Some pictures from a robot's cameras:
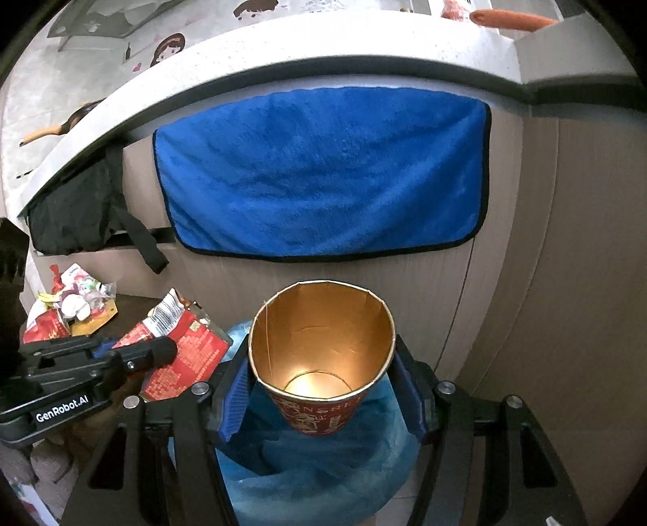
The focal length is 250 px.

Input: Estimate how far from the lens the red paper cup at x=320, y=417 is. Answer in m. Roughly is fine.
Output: Close to 0.10 m.
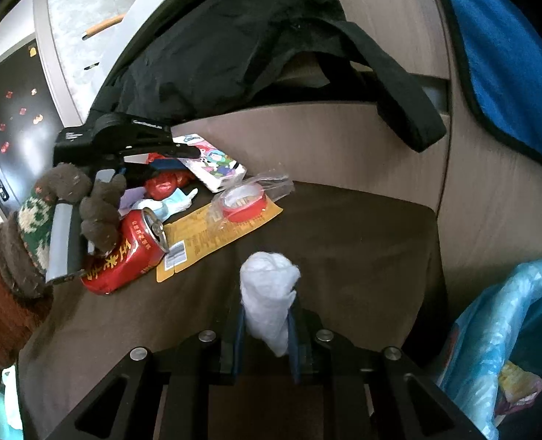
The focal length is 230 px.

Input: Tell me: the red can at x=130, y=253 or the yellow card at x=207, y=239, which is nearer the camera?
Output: The red can is closer.
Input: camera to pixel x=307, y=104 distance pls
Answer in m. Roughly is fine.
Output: Somewhere near 0.20 m.
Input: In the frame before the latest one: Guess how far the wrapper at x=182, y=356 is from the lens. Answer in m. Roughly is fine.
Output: That's 0.15 m.
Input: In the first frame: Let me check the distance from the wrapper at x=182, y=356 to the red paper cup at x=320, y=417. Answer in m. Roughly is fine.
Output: 0.11 m or so.
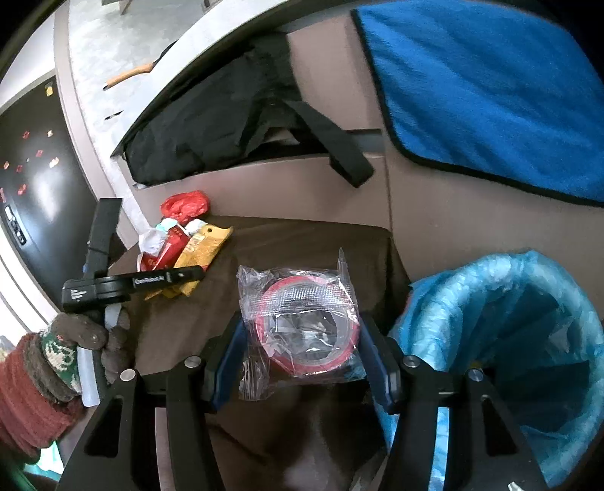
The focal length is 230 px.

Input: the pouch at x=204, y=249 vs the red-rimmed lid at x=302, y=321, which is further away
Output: The farther one is the pouch.
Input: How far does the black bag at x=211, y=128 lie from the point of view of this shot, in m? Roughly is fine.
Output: The camera is 0.29 m from the black bag at x=211, y=128.
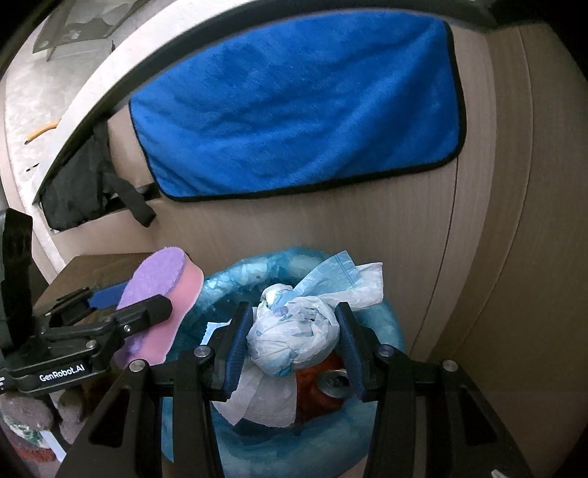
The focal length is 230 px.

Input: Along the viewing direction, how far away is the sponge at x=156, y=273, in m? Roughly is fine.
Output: Looks like 0.16 m.
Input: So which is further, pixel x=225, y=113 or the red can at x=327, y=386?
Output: Farther: the red can at x=327, y=386
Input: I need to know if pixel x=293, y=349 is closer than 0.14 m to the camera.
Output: yes
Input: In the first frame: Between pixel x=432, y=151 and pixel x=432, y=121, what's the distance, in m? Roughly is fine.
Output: Close to 0.03 m.
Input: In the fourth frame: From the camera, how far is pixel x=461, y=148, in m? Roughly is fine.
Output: The camera is 0.15 m from pixel x=461, y=148.
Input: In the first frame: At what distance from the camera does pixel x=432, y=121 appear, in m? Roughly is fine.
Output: I'd say 0.18 m.
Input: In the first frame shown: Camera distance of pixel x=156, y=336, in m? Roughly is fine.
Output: I'd say 0.14 m.
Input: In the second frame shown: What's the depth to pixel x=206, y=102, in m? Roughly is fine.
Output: 0.26 m from the camera.
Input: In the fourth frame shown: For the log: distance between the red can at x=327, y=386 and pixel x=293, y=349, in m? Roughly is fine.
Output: That's roughly 0.18 m.
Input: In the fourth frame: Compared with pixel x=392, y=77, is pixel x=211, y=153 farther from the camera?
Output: yes
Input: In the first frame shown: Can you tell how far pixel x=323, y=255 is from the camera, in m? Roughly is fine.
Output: 0.25 m or so.
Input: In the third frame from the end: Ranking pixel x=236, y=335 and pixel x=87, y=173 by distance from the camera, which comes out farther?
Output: Pixel x=87, y=173 is farther.
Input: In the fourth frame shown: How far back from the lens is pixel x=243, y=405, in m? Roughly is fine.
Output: Roughly 0.09 m.
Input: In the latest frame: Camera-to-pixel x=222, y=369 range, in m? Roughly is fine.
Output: Estimated at 0.07 m.
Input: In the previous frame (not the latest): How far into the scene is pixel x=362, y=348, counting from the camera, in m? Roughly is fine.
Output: That's 0.10 m.
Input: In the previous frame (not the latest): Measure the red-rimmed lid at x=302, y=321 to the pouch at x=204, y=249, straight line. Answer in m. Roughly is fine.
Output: About 0.25 m.
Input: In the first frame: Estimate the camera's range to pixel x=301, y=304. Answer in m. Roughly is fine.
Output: 0.14 m, roughly.
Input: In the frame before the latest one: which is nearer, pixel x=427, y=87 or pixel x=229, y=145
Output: The nearer one is pixel x=427, y=87.
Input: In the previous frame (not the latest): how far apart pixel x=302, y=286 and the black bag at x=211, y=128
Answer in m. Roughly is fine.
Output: About 0.30 m, straight-line.
